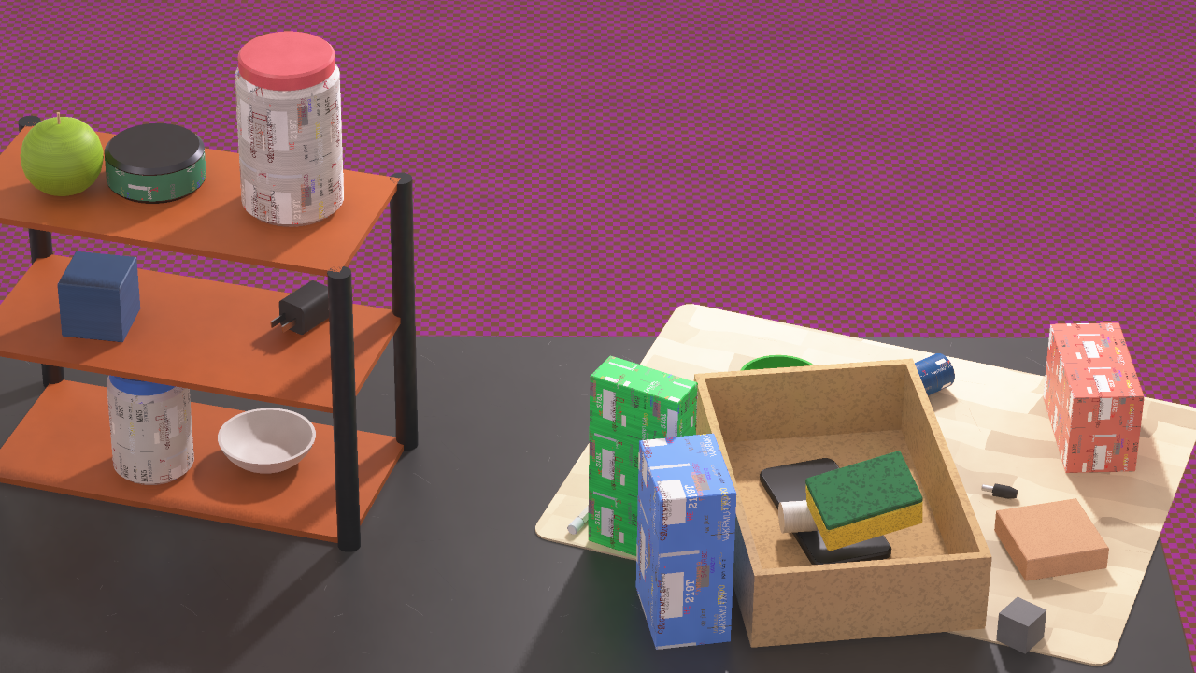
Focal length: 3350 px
depth from camera for the jar located at (149,430)
Round it.
2.9m
Depth estimate for the spot at (116,408), please. Round it.
2.9m
what is distance of the box located at (1051,539) to the camera
Round it.
2.9m
Estimate depth: the can located at (155,163). Round it.
2.8m
